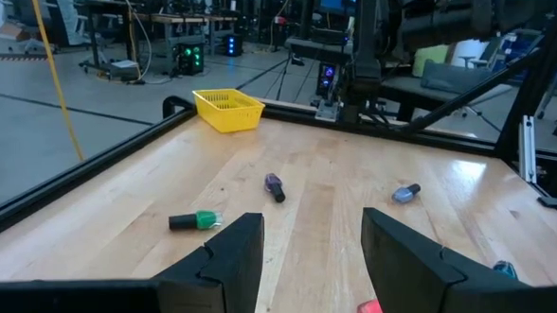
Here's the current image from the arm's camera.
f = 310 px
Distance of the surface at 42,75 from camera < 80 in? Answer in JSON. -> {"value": false}
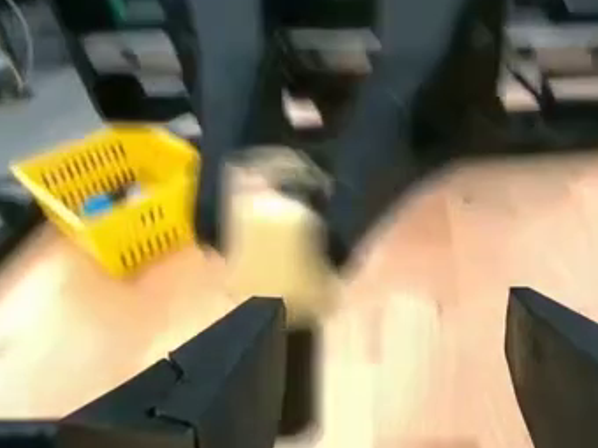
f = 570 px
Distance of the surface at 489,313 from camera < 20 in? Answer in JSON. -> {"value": true}
